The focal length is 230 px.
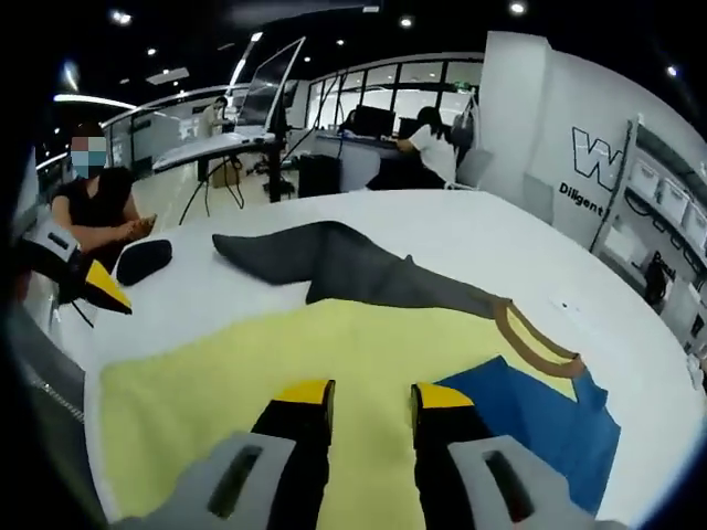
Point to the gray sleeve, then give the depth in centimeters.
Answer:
(331,265), 25.5 centimeters

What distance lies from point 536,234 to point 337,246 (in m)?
0.579

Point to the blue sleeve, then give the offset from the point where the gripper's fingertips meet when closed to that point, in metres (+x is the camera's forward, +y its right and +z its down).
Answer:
(541, 414), offset (-0.001, 0.136, 0.061)

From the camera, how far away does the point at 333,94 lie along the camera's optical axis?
4167 mm

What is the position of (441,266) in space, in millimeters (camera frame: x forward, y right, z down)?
(300, 101, -12)

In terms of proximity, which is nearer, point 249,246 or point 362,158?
point 249,246

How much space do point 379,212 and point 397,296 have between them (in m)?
0.242

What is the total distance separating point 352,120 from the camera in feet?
7.031

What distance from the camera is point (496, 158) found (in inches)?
56.11

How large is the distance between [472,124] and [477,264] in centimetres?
221.2

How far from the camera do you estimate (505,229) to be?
19.54 inches

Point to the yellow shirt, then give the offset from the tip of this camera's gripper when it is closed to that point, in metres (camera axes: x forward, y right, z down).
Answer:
(276, 375), offset (0.020, -0.075, 0.016)

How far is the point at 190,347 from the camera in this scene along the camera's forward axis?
147 millimetres

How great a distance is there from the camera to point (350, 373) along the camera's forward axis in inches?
6.24

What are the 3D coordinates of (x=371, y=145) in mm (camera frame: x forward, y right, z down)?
(1796, 50, -1138)

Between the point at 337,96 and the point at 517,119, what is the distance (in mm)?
4208

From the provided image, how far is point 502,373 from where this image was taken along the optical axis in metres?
0.157

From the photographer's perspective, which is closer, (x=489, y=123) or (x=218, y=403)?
(x=218, y=403)

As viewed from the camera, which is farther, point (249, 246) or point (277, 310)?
point (249, 246)

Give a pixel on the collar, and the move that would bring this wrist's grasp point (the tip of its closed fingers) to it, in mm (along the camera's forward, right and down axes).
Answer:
(530, 342), offset (68, 164, 16)

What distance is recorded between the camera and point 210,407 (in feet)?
0.372
